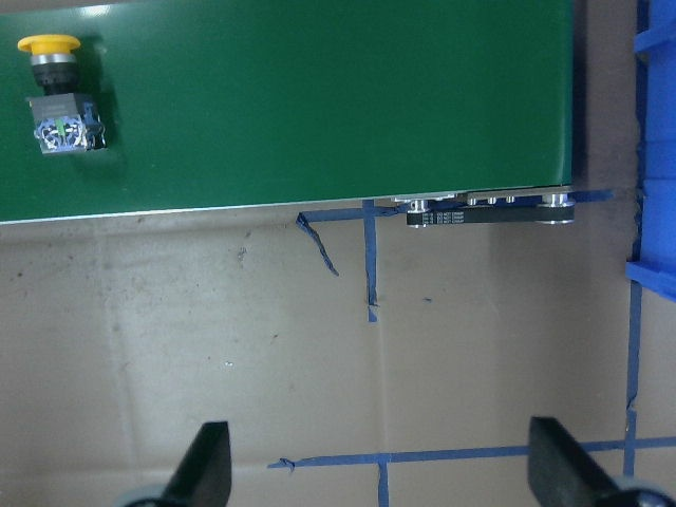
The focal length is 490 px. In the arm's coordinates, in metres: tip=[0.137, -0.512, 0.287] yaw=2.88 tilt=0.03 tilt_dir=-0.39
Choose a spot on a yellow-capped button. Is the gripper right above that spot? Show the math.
Yellow-capped button: pixel (50, 42)
Spot straight below the gripper: (363, 282)
Gap right in the image ≈ -0.215 m
Gap up in the image ≈ 0.190 m
Image right, in the arm's axes = (cos(yaw), sin(yaw)) = (cos(2.88), sin(2.88)) = (-0.966, 0.259)
Image up, in the arm's axes = (-sin(yaw), cos(yaw)) = (-0.259, -0.966)
Move = gap right · image right + gap up · image up = -0.215 · (-0.966, 0.259) + 0.190 · (-0.259, -0.966) = (0.158, -0.239) m
New position = tip + move = (0.137, -0.512) + (0.158, -0.239) = (0.295, -0.751) m
Length of the move = √(0.158² + (-0.239)²) = 0.287 m
Lined up (within 0.02 m)? 0.287 ≥ 0.02, so no
